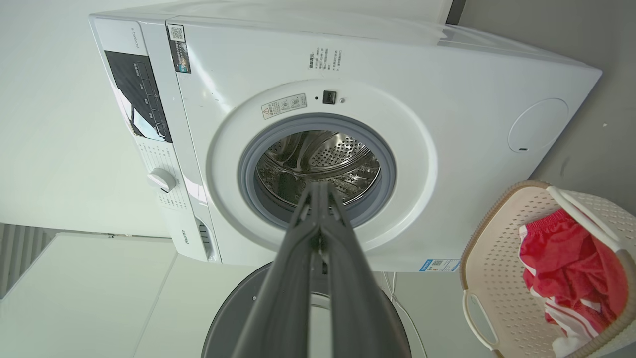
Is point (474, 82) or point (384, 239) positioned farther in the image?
point (384, 239)

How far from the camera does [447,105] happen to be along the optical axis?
16.27 inches

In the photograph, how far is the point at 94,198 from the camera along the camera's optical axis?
1.33m

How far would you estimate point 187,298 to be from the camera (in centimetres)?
118.2

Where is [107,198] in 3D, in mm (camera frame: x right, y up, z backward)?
(-1141, -112, -1323)

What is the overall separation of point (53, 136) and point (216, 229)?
44.11 inches

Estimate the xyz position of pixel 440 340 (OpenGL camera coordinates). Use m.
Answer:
(0.448, -0.579, -0.855)

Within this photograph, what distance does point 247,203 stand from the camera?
0.58 m

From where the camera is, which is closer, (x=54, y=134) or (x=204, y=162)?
(x=204, y=162)

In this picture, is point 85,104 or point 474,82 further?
point 85,104

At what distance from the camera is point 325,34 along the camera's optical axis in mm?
345

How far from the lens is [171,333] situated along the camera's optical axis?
1.04m

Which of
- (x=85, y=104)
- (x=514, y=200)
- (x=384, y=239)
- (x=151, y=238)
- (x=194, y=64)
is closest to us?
(x=194, y=64)

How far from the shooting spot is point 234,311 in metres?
0.57

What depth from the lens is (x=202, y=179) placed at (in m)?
0.51

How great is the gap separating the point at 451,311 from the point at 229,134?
2.898 feet

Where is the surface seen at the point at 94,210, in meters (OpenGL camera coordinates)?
(-1.271, -0.186, -1.381)

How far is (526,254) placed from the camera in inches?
16.89

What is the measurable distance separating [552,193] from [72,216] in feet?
6.85

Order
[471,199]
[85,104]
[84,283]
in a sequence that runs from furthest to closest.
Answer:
1. [84,283]
2. [85,104]
3. [471,199]

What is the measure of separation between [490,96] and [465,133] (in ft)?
0.24

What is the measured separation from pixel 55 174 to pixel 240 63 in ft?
4.91

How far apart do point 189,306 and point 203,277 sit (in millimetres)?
156
